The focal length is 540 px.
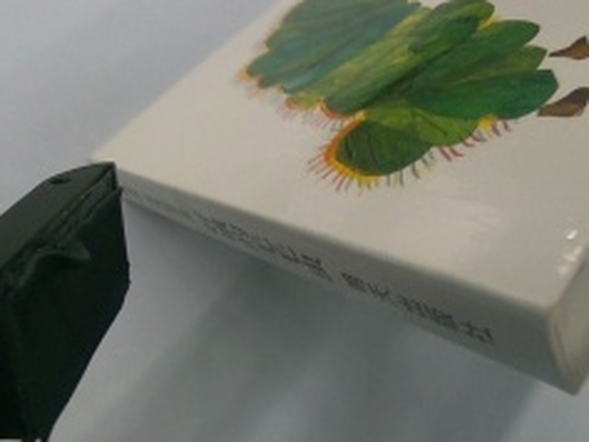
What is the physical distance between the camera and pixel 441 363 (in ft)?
0.482

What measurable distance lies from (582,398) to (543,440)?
1.7 cm

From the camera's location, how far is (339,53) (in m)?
0.124

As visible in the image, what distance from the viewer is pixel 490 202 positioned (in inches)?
2.81

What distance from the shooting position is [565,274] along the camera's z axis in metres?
0.060

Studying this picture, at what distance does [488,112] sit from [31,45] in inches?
6.01

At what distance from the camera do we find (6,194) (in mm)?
154

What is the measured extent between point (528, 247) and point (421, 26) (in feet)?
0.220

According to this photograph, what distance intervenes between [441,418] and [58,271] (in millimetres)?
105

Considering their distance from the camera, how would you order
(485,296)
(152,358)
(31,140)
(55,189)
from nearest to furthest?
(485,296), (55,189), (152,358), (31,140)

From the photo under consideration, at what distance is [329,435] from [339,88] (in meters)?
0.086

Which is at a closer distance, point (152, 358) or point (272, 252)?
point (272, 252)

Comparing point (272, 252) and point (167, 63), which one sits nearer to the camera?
point (272, 252)

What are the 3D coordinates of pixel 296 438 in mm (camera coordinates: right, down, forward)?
(1, 54, 137)

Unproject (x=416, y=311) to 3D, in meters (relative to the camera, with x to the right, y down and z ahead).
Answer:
(0.017, 0.013, 0.075)

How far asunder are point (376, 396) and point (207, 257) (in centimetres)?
5.9

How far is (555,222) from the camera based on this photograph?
6.5 cm

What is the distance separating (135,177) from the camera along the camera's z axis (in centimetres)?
12.5

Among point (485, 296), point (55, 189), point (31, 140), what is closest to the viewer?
point (485, 296)

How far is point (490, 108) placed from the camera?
0.275ft

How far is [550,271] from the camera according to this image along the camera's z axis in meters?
0.061

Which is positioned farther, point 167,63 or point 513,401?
point 167,63

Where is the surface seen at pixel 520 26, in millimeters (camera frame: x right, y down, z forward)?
(41, -36, 96)
